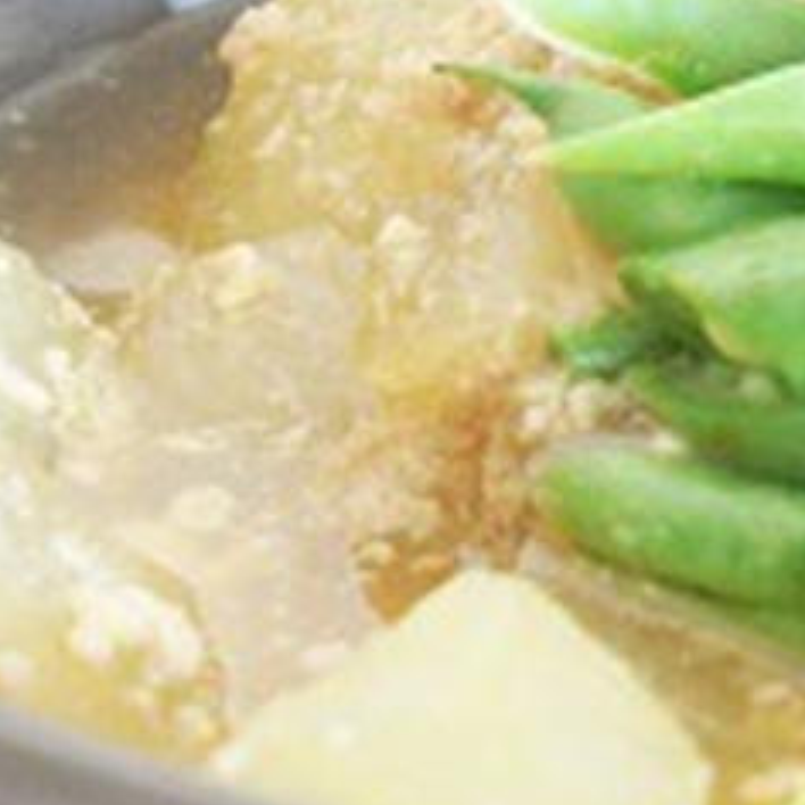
Tell me the distance from the camera to the translucent winter melon chunk seen at (486, 738). Give it in m. Number only.
0.347
I'd like the distance from the camera to the point at (73, 417). Give it in m. Number only.
0.399
Find the distance between the point at (482, 158) and the camera. Give it in m. Number only.
0.399
Report the depth value at the point at (520, 380). Give it in m. Number only.
0.378
Need depth of the point at (479, 165) from the camera. Give it in m. Number only.
0.399
